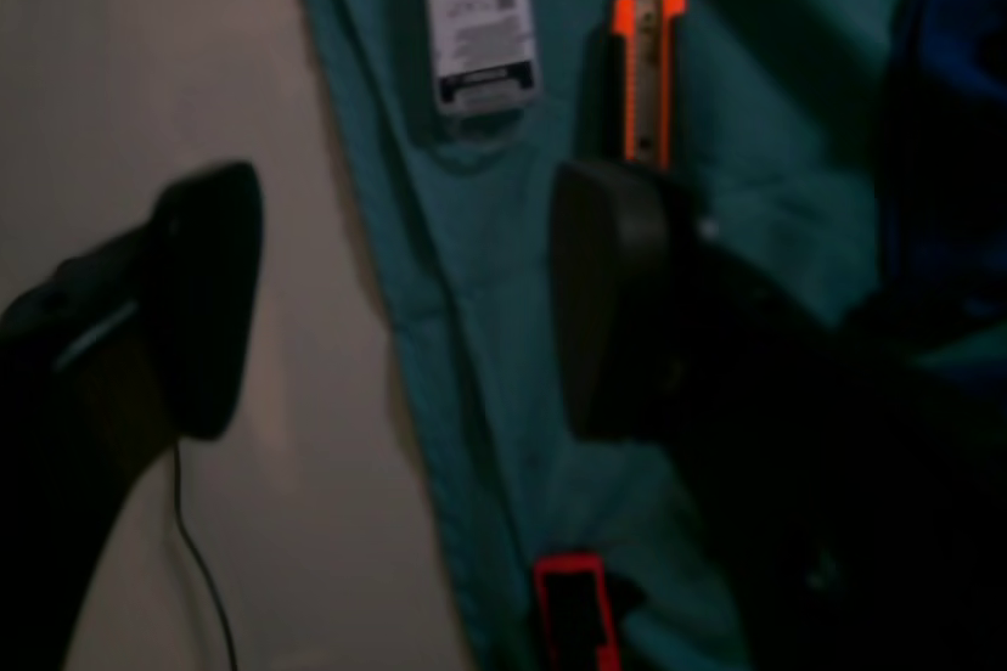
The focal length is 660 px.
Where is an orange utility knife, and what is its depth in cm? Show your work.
Location: (653, 5)
Edges: (612, 61), (676, 67)
Apparent size = √((676 − 612)² + (67 − 61)²) = 64 px
Actual size ≈ 2.7 cm
Distance from the camera = focal length × actual size / apparent size = 660 × 2.7 / 64 = 27.8 cm
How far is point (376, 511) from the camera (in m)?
0.317
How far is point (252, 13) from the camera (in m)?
0.364
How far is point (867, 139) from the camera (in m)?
0.269
